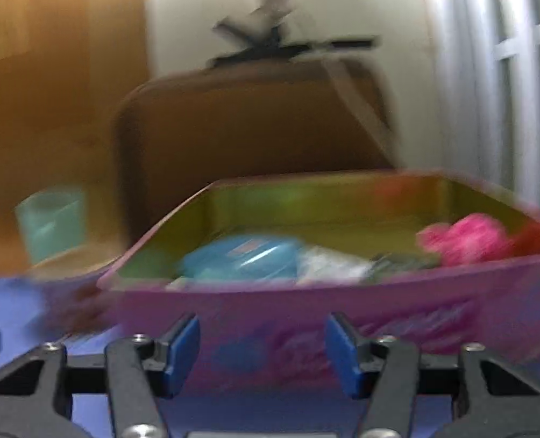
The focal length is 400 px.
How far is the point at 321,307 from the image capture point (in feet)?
0.61

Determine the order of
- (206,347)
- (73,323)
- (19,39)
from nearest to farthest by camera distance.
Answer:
(206,347), (73,323), (19,39)

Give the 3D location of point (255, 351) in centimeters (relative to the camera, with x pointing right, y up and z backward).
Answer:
(-0.7, -6.7, -19.8)

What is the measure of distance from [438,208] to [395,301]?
13.16 inches

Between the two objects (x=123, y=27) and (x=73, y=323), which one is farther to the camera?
(x=123, y=27)

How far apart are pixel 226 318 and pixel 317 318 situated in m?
0.04

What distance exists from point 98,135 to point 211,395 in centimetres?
42.3

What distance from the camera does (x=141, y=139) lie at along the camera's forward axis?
0.49 meters

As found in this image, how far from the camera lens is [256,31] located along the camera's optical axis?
504 mm

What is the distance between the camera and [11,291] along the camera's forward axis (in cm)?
41.1

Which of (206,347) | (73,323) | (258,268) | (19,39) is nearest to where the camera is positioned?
(206,347)

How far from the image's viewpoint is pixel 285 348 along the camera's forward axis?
0.643ft

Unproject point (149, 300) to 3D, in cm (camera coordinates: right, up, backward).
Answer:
(-6.1, -4.1, -19.7)

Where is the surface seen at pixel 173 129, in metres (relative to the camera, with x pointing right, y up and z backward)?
(-0.121, 0.114, -0.491)

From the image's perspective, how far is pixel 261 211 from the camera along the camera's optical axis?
1.650 feet

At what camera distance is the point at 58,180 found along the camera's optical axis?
52.0 centimetres

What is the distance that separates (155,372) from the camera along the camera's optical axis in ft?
0.29

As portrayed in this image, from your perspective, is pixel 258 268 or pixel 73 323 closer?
pixel 258 268

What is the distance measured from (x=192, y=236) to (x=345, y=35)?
0.35 m

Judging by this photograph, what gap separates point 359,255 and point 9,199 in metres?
0.50

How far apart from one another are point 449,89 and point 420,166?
0.421 ft

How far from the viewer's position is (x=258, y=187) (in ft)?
1.63
